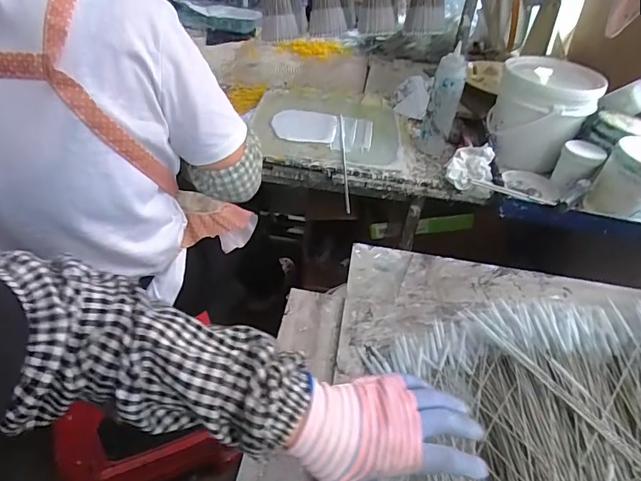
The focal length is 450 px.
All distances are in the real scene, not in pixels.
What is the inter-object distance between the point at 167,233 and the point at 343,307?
268 mm

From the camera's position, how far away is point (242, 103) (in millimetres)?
1069

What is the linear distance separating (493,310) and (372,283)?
7.12 inches

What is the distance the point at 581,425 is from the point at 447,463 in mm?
137

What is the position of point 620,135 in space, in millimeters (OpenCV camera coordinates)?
(525, -183, 787)

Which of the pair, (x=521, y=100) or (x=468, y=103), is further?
(x=468, y=103)

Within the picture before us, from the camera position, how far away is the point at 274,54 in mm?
1311

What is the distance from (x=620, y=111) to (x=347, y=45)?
0.822 metres

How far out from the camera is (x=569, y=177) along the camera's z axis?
2.759 ft

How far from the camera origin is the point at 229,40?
132.4 cm

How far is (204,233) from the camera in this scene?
735mm

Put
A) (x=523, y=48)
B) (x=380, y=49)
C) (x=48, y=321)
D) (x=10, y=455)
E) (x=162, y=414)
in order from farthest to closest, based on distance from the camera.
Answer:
(x=380, y=49), (x=523, y=48), (x=10, y=455), (x=162, y=414), (x=48, y=321)

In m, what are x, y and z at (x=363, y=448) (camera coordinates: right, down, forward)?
(0.035, 0.170, 0.367)

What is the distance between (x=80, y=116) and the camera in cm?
47.4

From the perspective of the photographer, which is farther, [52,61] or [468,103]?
[468,103]

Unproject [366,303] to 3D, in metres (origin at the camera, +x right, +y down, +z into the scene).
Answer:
(0.063, 0.086, 0.610)

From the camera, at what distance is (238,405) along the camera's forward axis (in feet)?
1.133

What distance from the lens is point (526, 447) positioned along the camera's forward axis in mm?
409

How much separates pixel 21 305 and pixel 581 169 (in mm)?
871

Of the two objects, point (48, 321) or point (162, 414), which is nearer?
point (48, 321)

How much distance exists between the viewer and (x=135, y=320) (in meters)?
0.344

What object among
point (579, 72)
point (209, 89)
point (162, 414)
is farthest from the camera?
point (579, 72)

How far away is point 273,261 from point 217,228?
0.883 meters
